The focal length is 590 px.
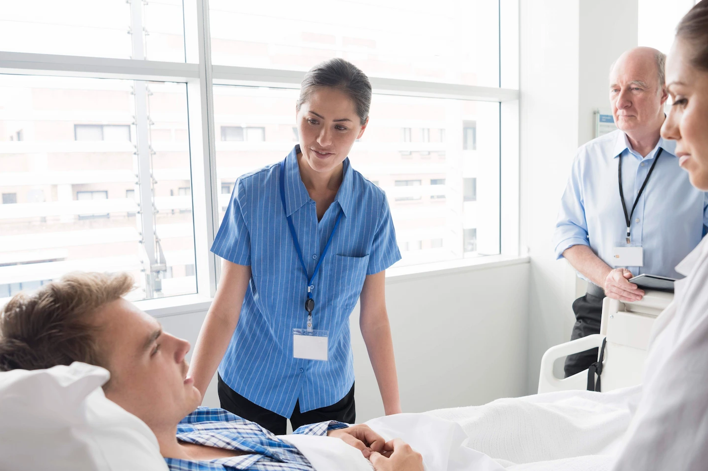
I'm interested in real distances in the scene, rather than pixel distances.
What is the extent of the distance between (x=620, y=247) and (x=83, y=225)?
87.1 inches

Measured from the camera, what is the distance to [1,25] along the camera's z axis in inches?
88.4

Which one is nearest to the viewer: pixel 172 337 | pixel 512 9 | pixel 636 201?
pixel 172 337

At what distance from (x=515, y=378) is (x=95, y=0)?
2981 millimetres

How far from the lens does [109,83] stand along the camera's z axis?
8.01 ft

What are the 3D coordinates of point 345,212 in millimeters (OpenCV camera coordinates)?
(-25, -71, 1865)

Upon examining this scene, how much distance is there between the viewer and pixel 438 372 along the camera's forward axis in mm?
3224

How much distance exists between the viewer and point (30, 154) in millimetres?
2312

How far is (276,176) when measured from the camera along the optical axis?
1.86 metres

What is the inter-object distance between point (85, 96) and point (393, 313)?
1.70 metres

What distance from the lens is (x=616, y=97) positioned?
7.93 ft

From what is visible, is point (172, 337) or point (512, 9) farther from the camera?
point (512, 9)

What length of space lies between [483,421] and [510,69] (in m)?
2.64

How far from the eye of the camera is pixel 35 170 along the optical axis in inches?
91.4

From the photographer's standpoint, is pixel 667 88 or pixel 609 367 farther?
pixel 609 367

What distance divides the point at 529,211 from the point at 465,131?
0.63 metres

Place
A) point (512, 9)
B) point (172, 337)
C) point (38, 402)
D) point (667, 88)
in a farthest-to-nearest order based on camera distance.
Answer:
1. point (512, 9)
2. point (172, 337)
3. point (667, 88)
4. point (38, 402)

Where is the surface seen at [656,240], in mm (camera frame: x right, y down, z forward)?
(1234, 22, 2407)

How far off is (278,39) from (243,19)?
199mm

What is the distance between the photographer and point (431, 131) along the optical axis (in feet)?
11.5

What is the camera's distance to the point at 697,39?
0.80m

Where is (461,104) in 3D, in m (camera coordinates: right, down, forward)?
(0.65, -0.79, 3.63)

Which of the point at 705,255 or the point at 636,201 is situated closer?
the point at 705,255
